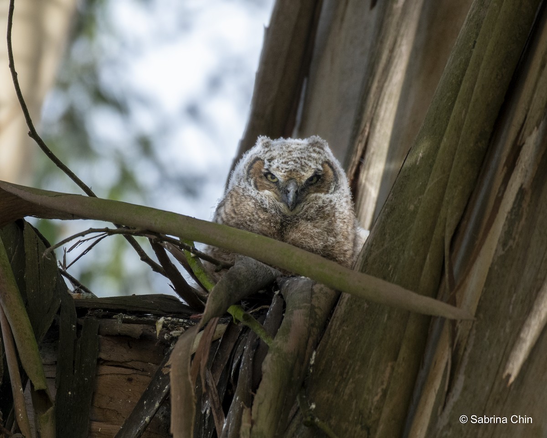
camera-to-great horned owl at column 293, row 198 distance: 96 cm
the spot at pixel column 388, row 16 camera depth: 101 cm
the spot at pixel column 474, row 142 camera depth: 62 cm
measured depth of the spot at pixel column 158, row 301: 74 cm
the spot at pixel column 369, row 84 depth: 101 cm
